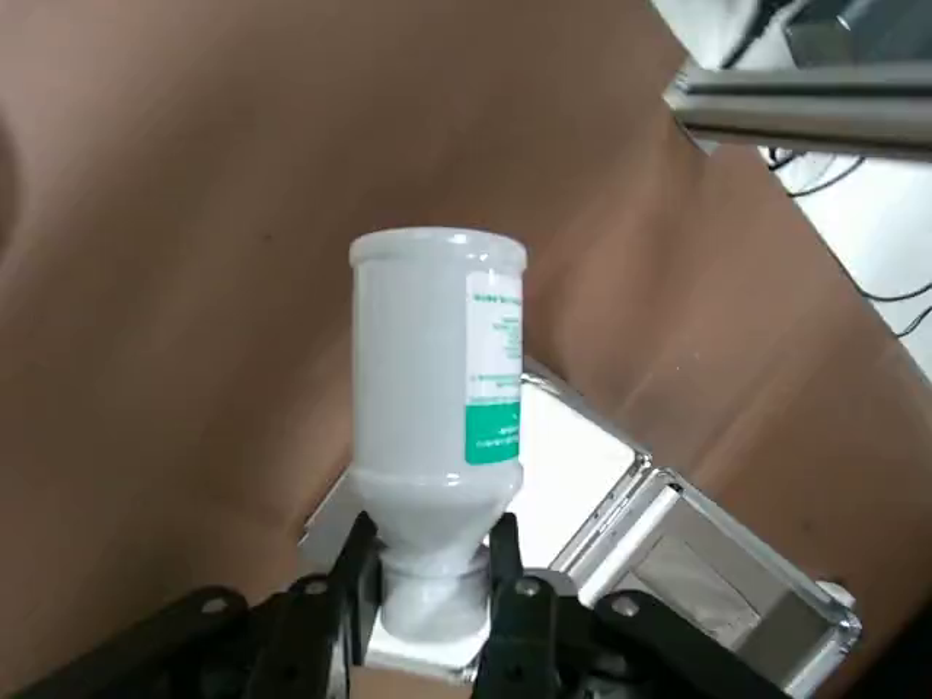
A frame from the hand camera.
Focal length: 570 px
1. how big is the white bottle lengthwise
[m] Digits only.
0.098
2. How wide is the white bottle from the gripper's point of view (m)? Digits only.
0.039
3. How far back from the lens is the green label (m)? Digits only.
0.131
